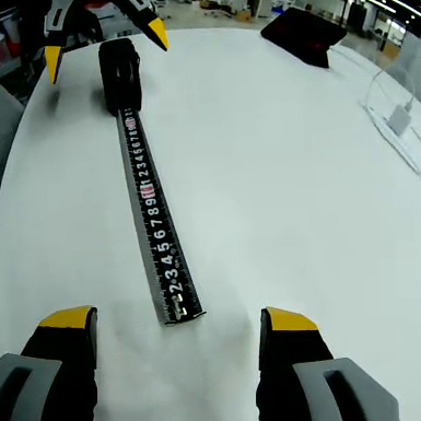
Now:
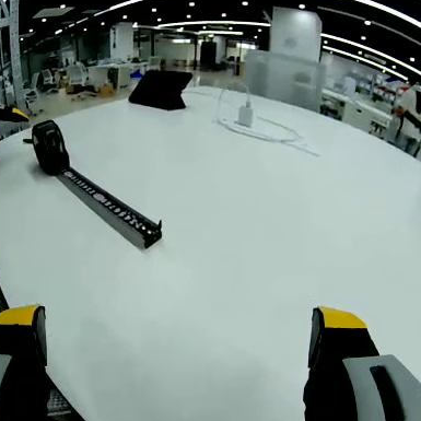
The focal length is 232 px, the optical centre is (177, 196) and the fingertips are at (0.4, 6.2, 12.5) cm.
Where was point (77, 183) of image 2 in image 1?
[130, 138]
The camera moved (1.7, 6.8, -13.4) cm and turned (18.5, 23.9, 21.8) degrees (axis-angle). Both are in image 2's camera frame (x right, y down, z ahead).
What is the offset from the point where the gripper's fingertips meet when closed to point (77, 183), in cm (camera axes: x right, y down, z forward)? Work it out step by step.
In image 1: (130, 138)
Lens distortion: small
Without the rotation = (130, 138) rotated by (-18.5, -23.9, -21.8) degrees = (8, 256)
Parallax in y = 256 - 183 = 73 px
Pixels from centre = 256 - 196 = 60 px
Depth = (focal length × move down - pixels from centre × move ahead) / parallax = (232 × 6.8 - 60 × (-13.4)) / 73 = (1577.6 - (-804)) / 73 = 2381.6 / 73 = 32.6 cm
Right of the camera ≈ -15.2 cm
Down from the camera ≈ -2.0 cm
From the fingertips = (right, down, depth) - fingertips = (-15.2, -2.0, 32.6) - (0.4, 6.2, 12.5) = (-15.6, -8.2, 20.1) cm
Between the fingers? no
